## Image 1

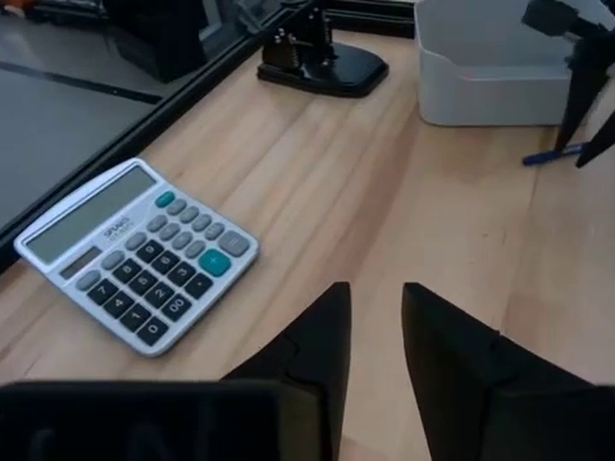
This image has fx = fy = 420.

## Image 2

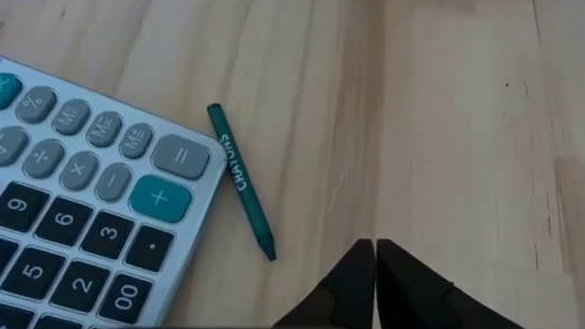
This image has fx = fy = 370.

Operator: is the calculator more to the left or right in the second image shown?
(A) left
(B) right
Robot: A
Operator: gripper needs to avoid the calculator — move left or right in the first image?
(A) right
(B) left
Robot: A
